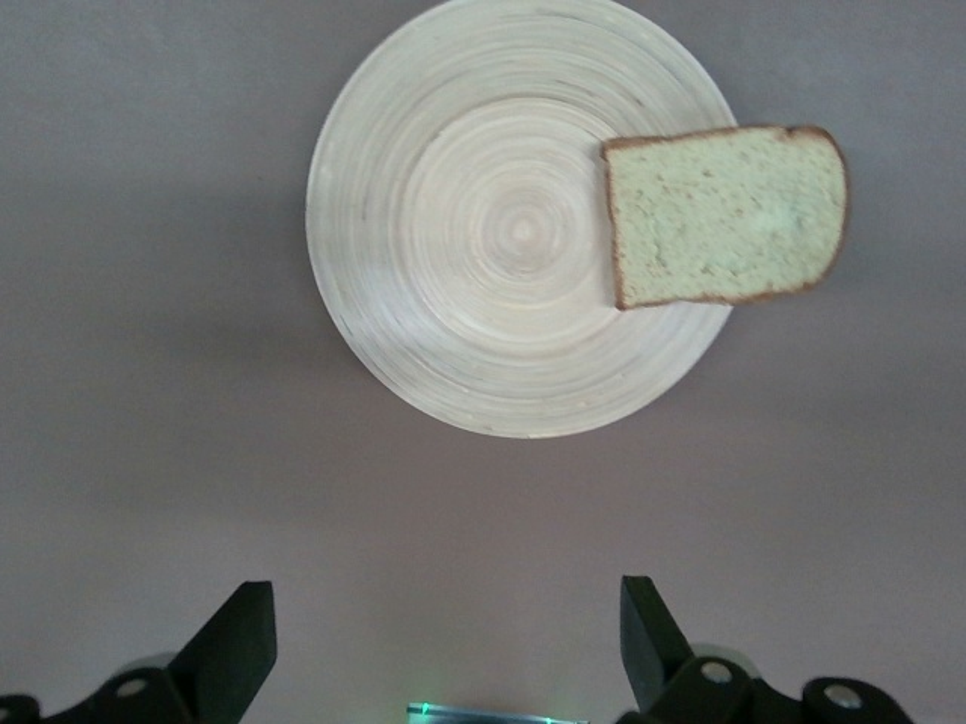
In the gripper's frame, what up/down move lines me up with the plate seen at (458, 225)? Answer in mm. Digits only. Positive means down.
-143
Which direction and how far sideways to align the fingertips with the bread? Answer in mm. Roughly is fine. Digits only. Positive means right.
163
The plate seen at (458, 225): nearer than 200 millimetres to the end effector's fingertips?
no
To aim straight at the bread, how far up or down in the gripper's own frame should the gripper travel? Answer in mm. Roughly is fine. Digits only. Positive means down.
-141
